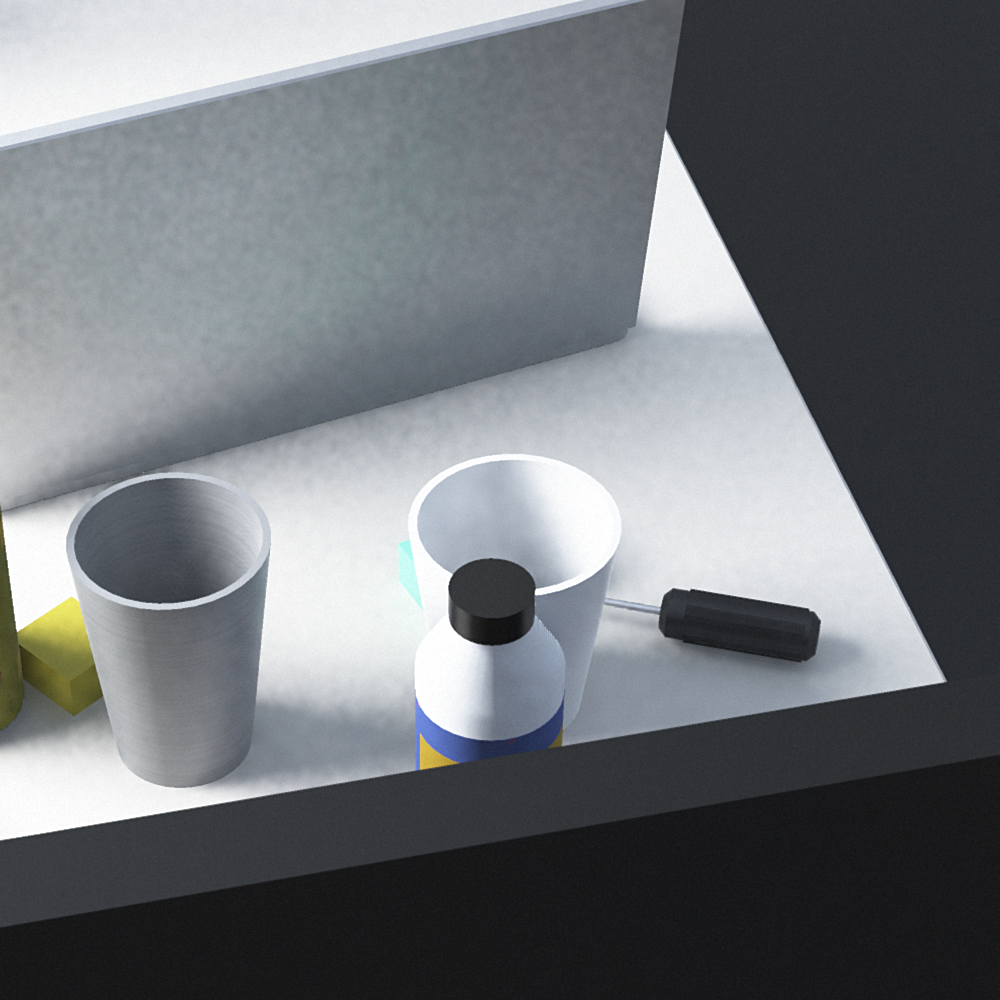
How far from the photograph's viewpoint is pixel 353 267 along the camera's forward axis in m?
1.170

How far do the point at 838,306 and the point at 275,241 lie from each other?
1607 mm

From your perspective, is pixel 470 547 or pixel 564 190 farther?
pixel 564 190

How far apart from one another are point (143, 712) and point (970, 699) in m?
0.550

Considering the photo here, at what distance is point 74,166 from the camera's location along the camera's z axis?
3.497ft

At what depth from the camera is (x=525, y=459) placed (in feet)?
3.550

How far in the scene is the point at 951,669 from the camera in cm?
233.3

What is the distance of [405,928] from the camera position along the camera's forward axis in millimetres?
521

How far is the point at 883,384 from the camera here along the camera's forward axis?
260.7 cm

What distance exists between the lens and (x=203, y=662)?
3.362 ft

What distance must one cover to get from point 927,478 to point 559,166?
1381 mm

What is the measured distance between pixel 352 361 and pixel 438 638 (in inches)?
9.45

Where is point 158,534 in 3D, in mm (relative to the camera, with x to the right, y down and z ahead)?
(-126, 13, 1065)

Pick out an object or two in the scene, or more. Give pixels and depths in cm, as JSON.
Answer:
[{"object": "block", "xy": [60, 657], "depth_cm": 109.8}, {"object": "screwdriver", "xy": [734, 623], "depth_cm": 111.9}]

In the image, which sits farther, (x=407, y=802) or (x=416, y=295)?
(x=416, y=295)

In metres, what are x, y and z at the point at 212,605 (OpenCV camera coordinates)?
(-0.100, 0.037, 1.005)

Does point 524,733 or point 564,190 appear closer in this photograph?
point 524,733

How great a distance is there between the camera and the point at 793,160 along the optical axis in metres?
2.871
